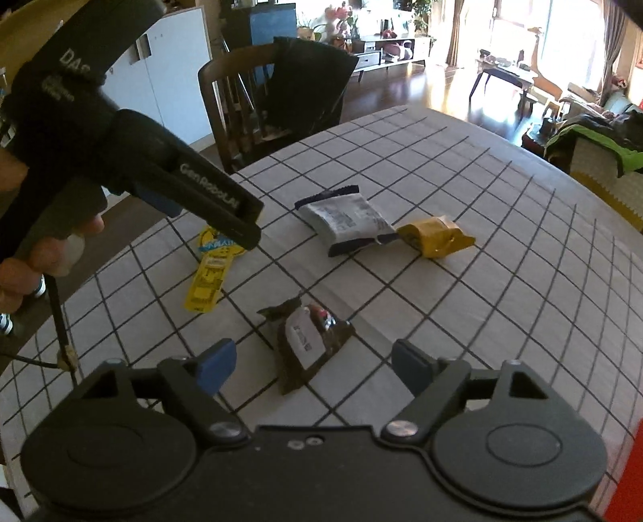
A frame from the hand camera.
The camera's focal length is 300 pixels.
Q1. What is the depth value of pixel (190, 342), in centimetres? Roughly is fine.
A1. I'd say 20 cm.

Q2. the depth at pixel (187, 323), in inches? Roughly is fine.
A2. Roughly 8 in from the viewpoint.

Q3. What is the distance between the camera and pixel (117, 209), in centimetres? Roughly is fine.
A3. Roughly 149 cm from the viewpoint.

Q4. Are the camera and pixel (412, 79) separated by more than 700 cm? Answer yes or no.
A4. No

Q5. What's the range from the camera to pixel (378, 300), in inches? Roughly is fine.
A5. Around 9 in.

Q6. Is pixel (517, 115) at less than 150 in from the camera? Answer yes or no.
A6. Yes

